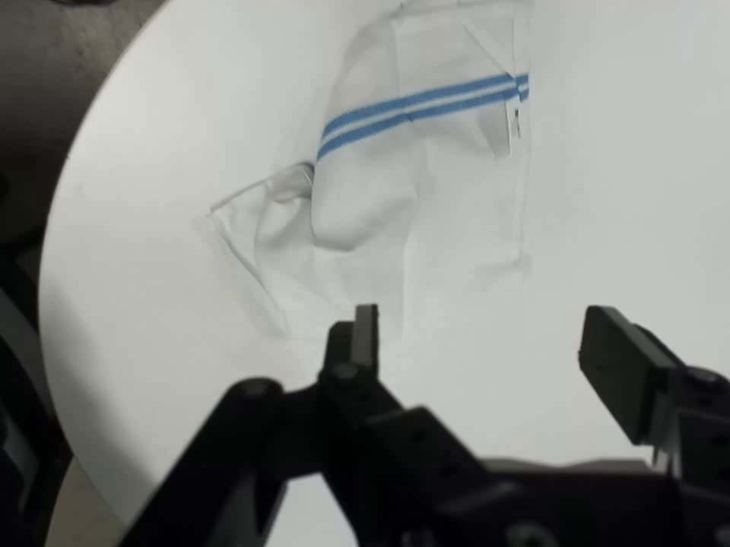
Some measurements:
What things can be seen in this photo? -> A white cloth with blue stripes on a round white table, with black gripper parts in the foreground.
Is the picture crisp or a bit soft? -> A bit soft and blurry
Who's closer to the camera, point column 382, row 108 or point column 533, row 273? -> point column 382, row 108
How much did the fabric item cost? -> The photo doesn't show what the cloth cost, so I can't tell.
Do you think the striped cloth seen at column 378, row 178 or the round counter seen at column 665, row 189 is closer to the camera? -> the striped cloth
Looking at this photo, what's the depth of point column 280, row 112? -> 0.501 m
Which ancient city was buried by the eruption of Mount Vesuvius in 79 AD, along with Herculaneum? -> Pompeii
What's the distance to point column 296, row 80 from the camera position? -> 0.494 m
